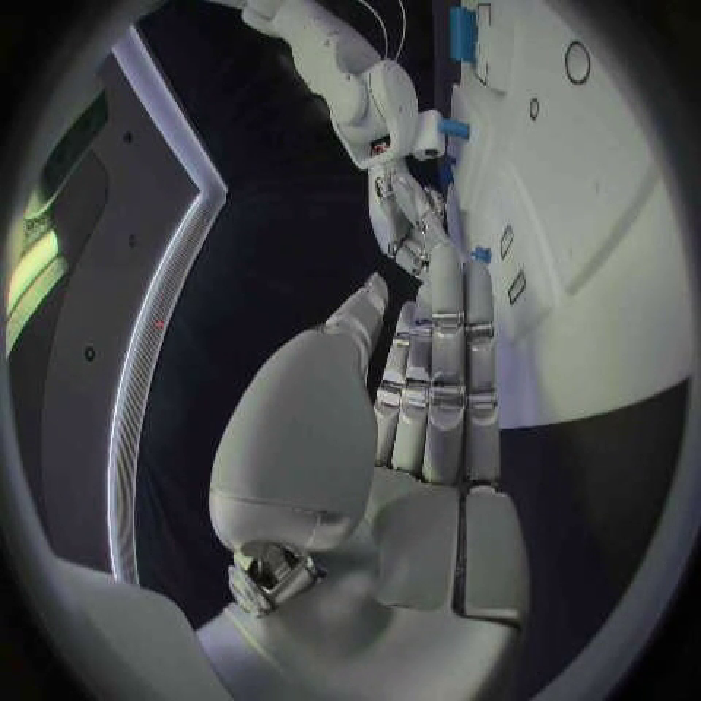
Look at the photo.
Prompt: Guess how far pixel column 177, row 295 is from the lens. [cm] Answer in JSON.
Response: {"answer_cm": 87.3}

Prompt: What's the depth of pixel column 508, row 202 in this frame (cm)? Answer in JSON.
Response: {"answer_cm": 12.2}

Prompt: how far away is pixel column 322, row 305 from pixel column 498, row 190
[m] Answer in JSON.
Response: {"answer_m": 0.605}

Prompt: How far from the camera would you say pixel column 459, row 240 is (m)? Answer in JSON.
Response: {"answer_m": 0.302}

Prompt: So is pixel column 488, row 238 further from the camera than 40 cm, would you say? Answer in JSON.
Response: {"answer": false}

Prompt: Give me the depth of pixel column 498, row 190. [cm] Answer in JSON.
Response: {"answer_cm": 13.7}

